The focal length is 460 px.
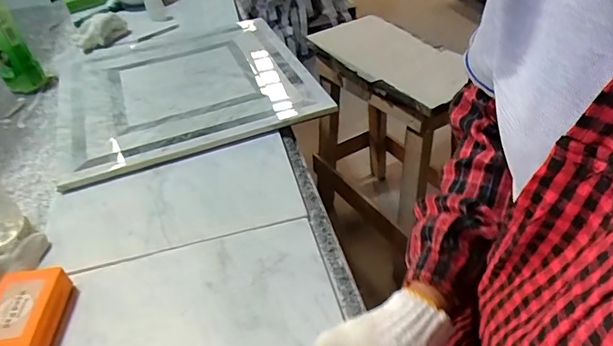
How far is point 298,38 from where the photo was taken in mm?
2494

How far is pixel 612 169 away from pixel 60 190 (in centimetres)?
63.5

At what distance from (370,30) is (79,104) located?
0.798 metres

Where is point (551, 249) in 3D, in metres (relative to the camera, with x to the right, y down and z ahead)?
(0.123, 0.038, 0.227)

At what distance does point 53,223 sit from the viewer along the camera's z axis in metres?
0.593

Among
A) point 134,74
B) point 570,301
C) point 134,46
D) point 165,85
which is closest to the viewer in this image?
point 570,301

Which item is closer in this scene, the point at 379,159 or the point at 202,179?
the point at 202,179

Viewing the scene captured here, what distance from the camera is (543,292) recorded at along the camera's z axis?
0.227 meters

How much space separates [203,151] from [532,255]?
505 millimetres

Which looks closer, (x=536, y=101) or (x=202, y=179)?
(x=536, y=101)

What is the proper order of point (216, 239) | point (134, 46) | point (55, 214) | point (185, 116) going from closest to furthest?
point (216, 239) → point (55, 214) → point (185, 116) → point (134, 46)

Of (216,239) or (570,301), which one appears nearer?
(570,301)

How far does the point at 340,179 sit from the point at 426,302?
51.10 inches

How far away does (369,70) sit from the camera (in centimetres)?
123.3

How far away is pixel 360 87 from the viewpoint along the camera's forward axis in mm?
1230

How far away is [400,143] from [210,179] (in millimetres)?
1181

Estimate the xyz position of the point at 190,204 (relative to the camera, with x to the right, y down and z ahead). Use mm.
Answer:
(-146, 40, 593)

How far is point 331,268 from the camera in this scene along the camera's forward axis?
1.618 feet

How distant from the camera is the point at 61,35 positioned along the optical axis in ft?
4.111

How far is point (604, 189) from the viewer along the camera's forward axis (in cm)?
19.1

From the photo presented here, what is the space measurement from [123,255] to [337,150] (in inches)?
43.48

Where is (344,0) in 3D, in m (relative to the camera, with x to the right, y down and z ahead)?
(0.197, -0.886, 2.401)

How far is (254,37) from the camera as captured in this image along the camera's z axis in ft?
2.996
